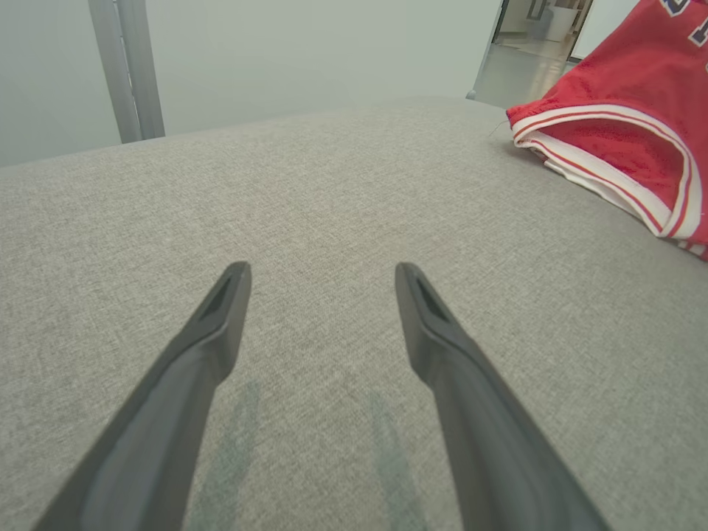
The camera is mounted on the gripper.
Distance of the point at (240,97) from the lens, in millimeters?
About 648mm.

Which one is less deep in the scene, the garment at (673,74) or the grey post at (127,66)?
The closer one is the garment.

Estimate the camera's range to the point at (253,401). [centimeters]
Somewhere near 12.8cm.

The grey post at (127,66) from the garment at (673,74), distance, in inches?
About 25.5in, straight-line.

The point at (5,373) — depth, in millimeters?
The depth is 115mm.

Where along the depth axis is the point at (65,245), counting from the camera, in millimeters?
169mm or so.

